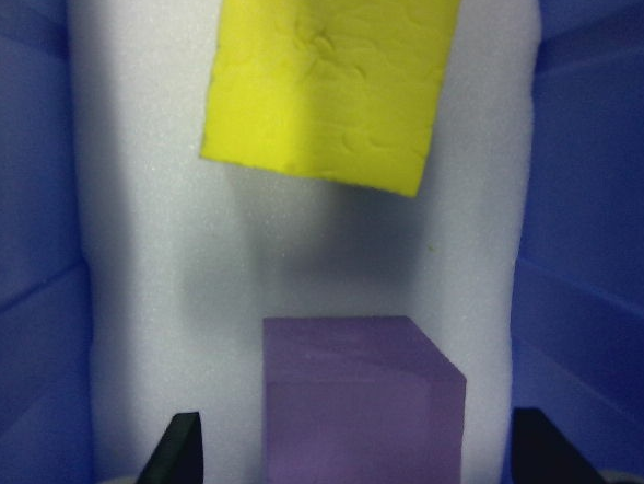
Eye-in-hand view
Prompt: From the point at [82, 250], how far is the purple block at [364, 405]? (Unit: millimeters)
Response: The actual distance between the point at [82, 250] and the purple block at [364, 405] is close to 116 millimeters.

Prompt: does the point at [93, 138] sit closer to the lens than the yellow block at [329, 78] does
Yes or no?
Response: No

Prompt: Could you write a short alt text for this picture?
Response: A yellow block and a purple block rest on a white surface between blue walls.

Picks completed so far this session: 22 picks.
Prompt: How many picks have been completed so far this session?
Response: So far, 22 picks have been completed this session.

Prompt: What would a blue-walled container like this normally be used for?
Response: Holding and storing items

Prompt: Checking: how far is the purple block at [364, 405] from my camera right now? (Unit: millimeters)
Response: Along the camera's viewing axis, the purple block at [364, 405] is 146 millimeters out.

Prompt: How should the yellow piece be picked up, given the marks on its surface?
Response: Grip it gently by its sides so its surface doesn't get dented any further.

